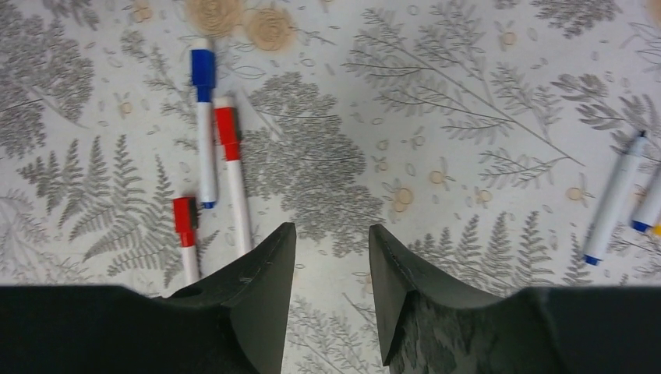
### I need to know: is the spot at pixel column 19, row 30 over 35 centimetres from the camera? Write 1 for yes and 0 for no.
0

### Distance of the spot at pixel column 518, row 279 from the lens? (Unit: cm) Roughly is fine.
The spot at pixel column 518, row 279 sits about 22 centimetres away.

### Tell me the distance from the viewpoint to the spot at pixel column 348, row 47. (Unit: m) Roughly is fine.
It's 0.22 metres away.

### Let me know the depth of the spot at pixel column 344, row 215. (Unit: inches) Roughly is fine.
Looks like 9 inches.

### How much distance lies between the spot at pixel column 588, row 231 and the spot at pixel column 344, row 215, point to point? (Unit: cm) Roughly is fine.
Straight line: 16 centimetres.

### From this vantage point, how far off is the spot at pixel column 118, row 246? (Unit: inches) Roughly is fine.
I'd say 10 inches.

